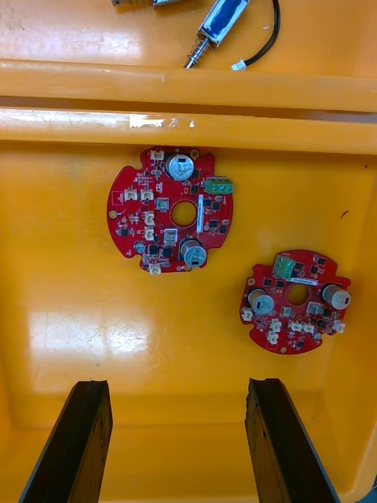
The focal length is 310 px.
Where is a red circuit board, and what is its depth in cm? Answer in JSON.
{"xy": [316, 273], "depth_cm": 24.9}
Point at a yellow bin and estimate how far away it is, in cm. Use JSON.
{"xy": [300, 138], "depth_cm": 15.5}
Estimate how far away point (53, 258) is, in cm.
23.7
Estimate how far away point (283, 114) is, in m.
0.151
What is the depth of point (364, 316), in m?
0.245
